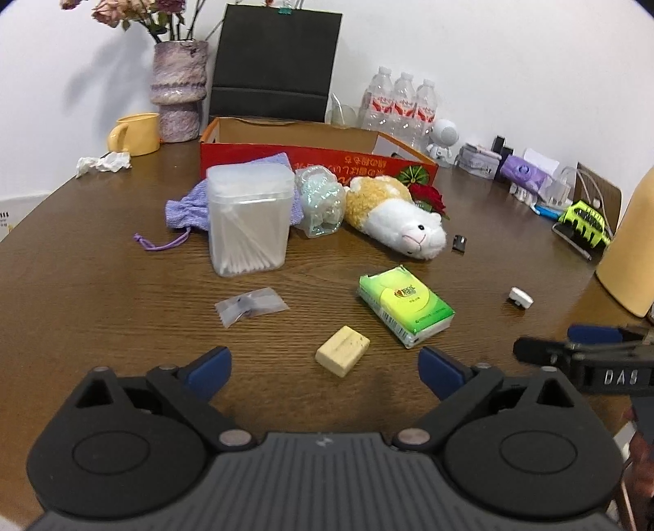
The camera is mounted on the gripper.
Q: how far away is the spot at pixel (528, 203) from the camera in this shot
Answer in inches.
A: Approx. 25.2 in
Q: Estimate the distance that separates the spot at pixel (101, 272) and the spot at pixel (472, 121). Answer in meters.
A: Approx. 0.947 m
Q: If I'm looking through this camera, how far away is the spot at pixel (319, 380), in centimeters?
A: Approx. 17.8 cm
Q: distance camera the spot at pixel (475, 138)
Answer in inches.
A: Approx. 31.0 in
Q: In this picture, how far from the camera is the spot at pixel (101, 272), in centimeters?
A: Approx. 21.7 cm
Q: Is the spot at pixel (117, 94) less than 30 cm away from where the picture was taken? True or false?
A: False
